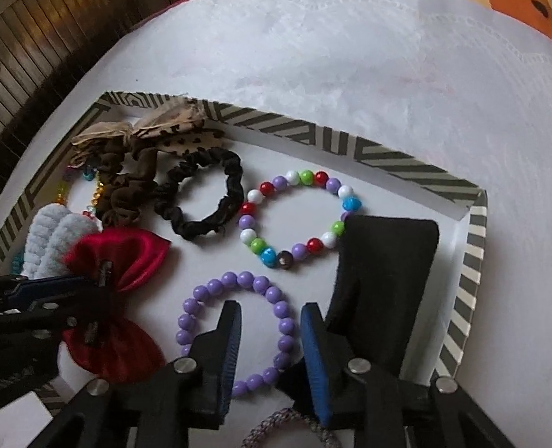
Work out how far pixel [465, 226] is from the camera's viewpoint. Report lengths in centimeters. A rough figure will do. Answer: Close to 14 cm.
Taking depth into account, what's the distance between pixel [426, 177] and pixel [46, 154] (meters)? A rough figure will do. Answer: Looks like 0.38 m.
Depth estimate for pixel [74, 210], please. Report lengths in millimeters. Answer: It's about 210 mm away.
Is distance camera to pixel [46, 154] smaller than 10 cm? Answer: Nope.
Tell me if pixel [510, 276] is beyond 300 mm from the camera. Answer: Nope.
